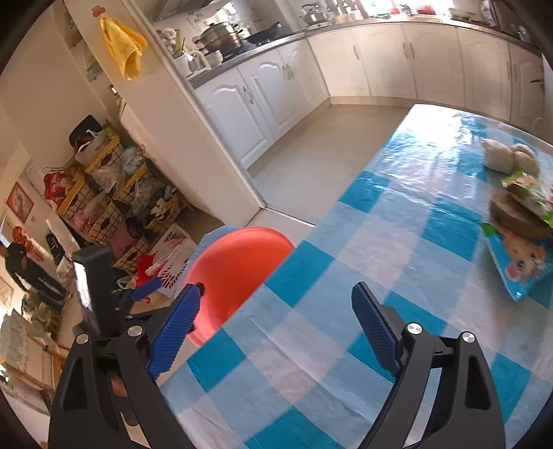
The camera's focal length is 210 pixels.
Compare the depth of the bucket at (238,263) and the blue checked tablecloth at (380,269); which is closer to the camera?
Pretty sure it's the blue checked tablecloth.
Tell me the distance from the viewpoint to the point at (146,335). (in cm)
7 cm or so.
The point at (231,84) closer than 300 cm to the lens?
yep
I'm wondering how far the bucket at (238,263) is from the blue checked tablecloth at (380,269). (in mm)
Roughly 297 mm in a straight line.
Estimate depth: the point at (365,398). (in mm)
Approximately 100 mm.
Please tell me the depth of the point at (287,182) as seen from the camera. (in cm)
Approximately 126 cm.
